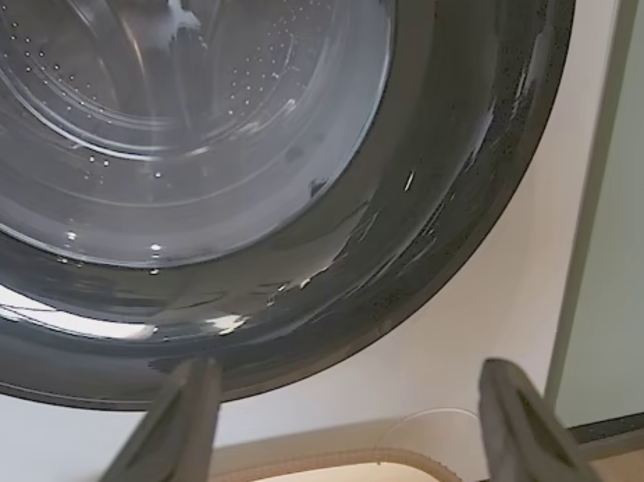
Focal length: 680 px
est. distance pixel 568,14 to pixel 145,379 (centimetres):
34
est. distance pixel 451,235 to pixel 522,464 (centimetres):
37
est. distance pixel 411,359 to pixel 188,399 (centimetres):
47
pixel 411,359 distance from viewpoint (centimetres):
55
